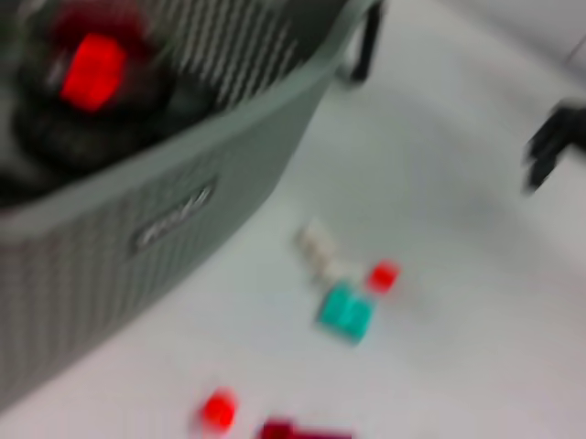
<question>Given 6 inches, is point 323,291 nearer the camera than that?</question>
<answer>No</answer>
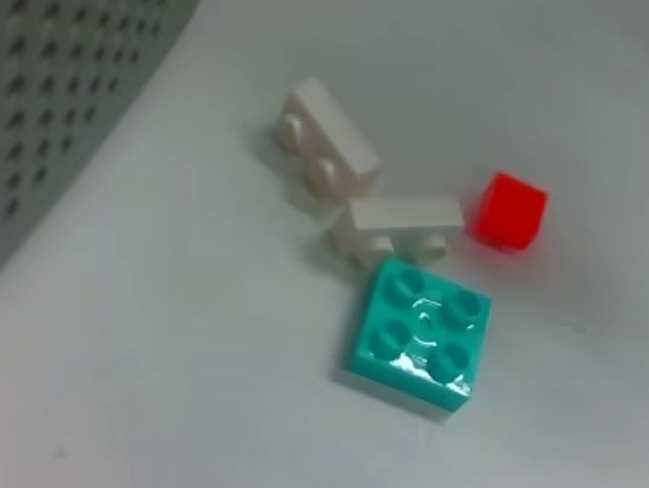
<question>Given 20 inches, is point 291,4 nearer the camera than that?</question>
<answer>Yes</answer>
